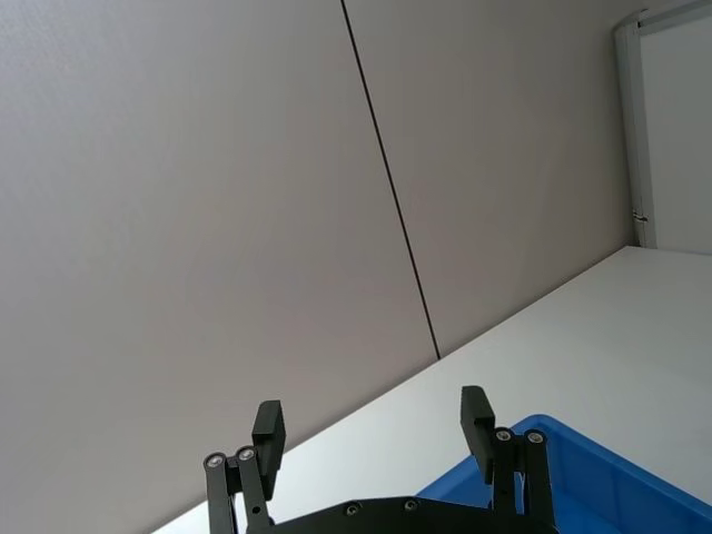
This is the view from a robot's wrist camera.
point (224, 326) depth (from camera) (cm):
45.9
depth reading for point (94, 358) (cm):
40.3
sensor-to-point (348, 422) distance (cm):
52.3
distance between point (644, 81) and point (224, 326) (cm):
66.3
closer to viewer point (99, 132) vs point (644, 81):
point (99, 132)
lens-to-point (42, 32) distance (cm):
35.9
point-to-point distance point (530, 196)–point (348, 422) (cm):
40.6
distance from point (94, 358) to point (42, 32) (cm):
28.3
